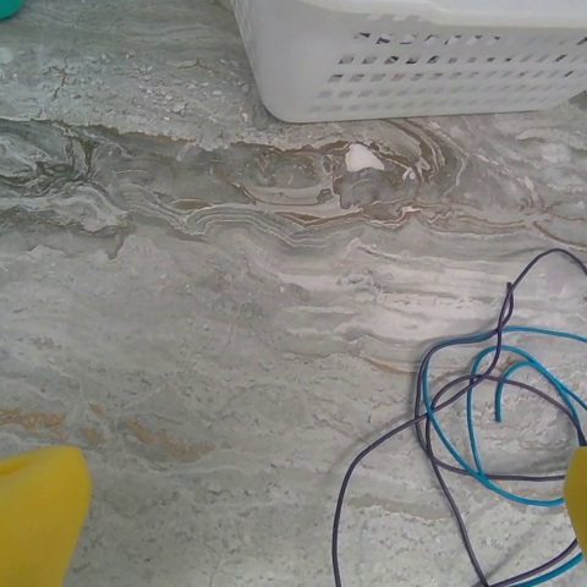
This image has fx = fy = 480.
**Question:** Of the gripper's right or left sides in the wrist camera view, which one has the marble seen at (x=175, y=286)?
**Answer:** left

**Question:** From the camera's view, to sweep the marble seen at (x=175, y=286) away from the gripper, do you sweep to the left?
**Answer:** yes

